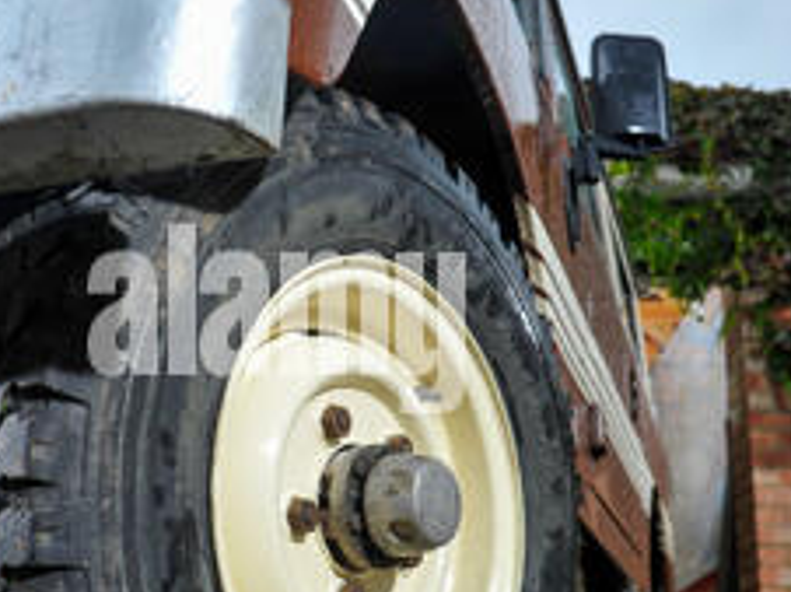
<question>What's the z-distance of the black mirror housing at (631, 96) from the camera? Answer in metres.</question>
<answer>Somewhere near 2.411 m.</answer>
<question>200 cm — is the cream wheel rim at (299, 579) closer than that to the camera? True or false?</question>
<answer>True.</answer>
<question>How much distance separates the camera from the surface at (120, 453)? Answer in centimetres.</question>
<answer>Somewhere near 116.9 cm.</answer>
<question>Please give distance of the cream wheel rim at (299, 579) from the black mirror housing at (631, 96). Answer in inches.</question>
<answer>Close to 51.7 in.</answer>
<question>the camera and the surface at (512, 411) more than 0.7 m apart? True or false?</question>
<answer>True.</answer>
